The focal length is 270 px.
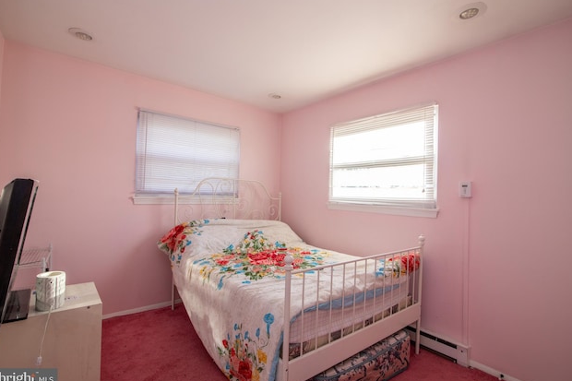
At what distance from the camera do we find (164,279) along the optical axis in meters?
2.87

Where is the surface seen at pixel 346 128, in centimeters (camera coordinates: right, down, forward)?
(65, -67, 293)

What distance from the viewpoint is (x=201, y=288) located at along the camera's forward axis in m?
2.01

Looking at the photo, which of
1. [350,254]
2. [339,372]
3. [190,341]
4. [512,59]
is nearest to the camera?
[339,372]

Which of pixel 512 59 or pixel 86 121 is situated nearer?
pixel 512 59

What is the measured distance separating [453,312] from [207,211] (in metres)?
2.55

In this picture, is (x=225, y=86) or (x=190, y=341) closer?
(x=190, y=341)

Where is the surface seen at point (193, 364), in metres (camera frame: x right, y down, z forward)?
(-0.65, 1.23, 1.91)

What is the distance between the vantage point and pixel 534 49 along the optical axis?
178 cm

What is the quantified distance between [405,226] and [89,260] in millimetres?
2826

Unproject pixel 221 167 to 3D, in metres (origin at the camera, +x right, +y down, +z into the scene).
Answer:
(-0.77, -0.28, 3.26)

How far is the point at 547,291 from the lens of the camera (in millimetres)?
1676

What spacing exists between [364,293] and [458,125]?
1.48 metres

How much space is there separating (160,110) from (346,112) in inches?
77.0

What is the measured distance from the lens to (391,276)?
189 cm

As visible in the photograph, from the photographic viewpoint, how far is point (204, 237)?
2.56 m

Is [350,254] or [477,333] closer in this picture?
[477,333]

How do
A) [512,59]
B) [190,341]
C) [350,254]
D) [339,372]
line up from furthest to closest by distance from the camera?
[350,254]
[190,341]
[512,59]
[339,372]

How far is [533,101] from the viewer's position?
5.78ft

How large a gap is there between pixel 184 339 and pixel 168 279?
2.69ft

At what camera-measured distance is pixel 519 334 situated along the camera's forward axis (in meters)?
1.76

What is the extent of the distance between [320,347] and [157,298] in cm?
207

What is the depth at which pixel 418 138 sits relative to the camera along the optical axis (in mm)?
2327
